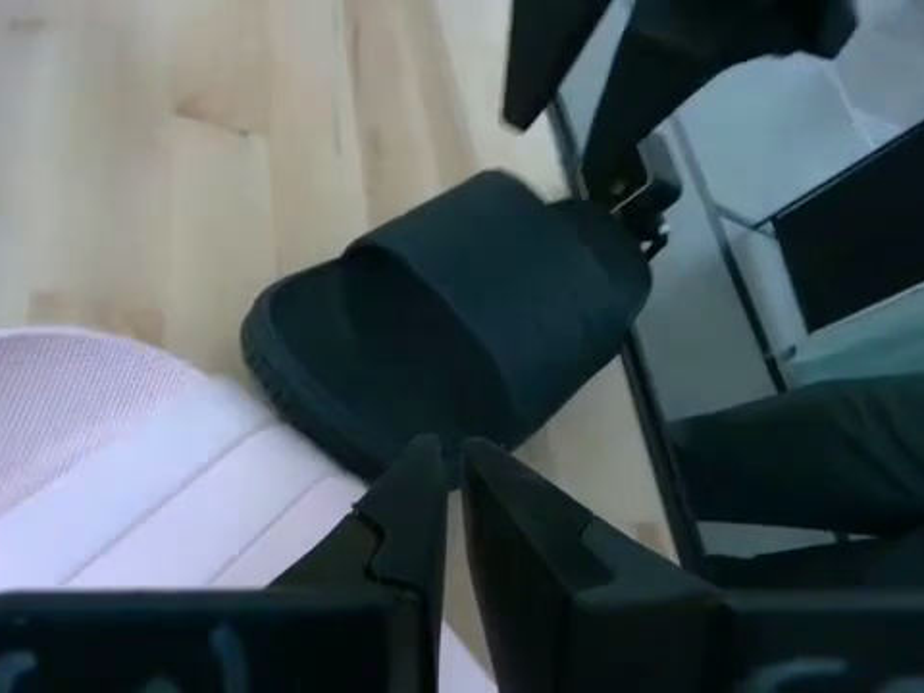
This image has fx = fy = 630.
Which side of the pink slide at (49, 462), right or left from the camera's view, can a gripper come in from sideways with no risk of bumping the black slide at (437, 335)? left
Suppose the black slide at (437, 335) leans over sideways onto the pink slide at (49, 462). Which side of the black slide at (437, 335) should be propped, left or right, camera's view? left
